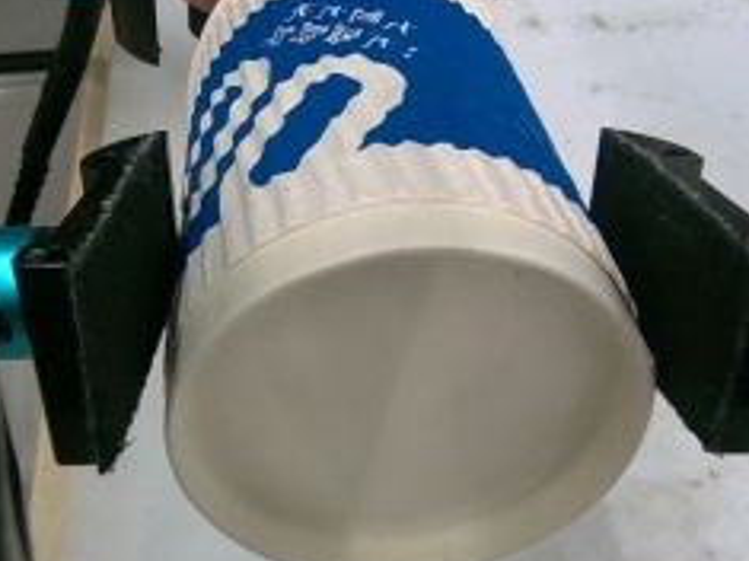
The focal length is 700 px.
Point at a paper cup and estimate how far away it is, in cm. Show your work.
Position in the image: (409, 364)
Endpoints: (171, 360), (562, 167)
Size in the image = √((562 − 171)² + (360 − 167)²) = 436 px
Real size ≈ 5.1 cm
Distance = focal length × real size / size in the image = 700 × 5.1 / 436 = 8.2 cm
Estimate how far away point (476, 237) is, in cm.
6.7
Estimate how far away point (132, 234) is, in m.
0.083
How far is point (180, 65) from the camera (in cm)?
38.3
